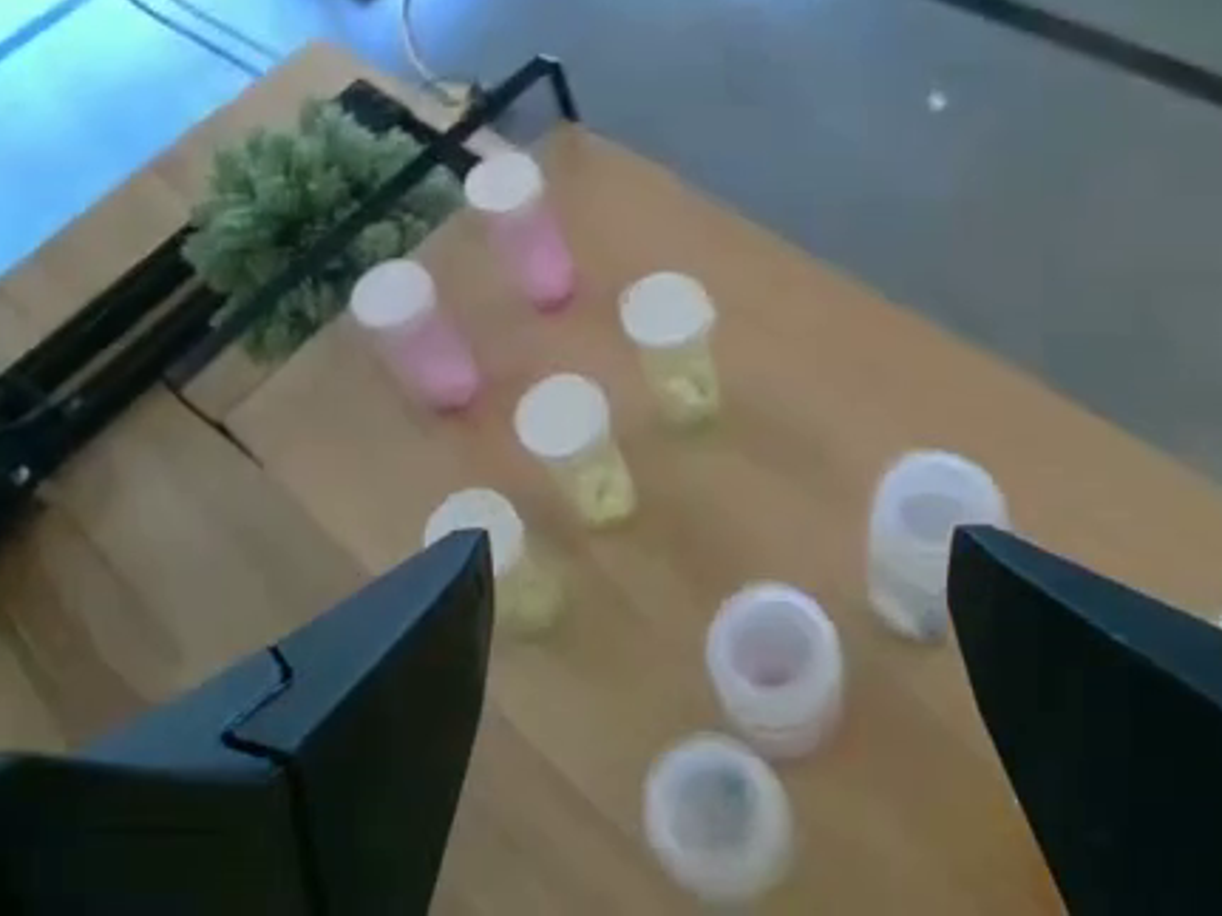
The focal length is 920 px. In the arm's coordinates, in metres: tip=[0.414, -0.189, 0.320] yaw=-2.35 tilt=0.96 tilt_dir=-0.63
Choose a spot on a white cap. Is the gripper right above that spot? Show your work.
White cap: at (664, 307)
Going straight down, the gripper lands at: (813, 818)
Offset right in the picture ~ -0.028 m
Offset up in the picture ~ 0.131 m
Picture right, in the arm's axes = (cos(yaw), sin(yaw)) = (cos(-2.35), sin(-2.35)) = (-0.703, -0.711)
Picture up, in the arm's axes = (-sin(yaw), cos(yaw)) = (0.711, -0.703)
Move = offset right * picture right + offset up * picture up = -0.028 * (-0.703, -0.711) + 0.131 * (0.711, -0.703) = (0.113, -0.072) m
Target = tip + move = (0.414, -0.189) + (0.113, -0.072) = (0.527, -0.261) m
Distance to move = sqrt(0.113**2 + (-0.072)**2) = 0.134 m
Lined up (within 0.02 m)? 0.134 >= 0.02, so no
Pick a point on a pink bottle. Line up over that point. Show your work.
Pink bottle: at (506, 197)
Going straight down, the gripper lands at: (813, 818)
Offset right in the picture ~ -0.082 m
Offset up in the picture ~ 0.185 m
Picture right, in the arm's axes = (cos(yaw), sin(yaw)) = (cos(-2.35), sin(-2.35)) = (-0.703, -0.711)
Picture up, in the arm's axes = (-sin(yaw), cos(yaw)) = (0.711, -0.703)
Move = offset right * picture right + offset up * picture up = -0.082 * (-0.703, -0.711) + 0.185 * (0.711, -0.703) = (0.189, -0.072) m
Target = tip + move = (0.414, -0.189) + (0.189, -0.072) = (0.603, -0.261) m
Distance to move = sqrt(0.189**2 + (-0.072)**2) = 0.202 m
Lined up already (within 0.02 m)? 0.202 >= 0.02, so no
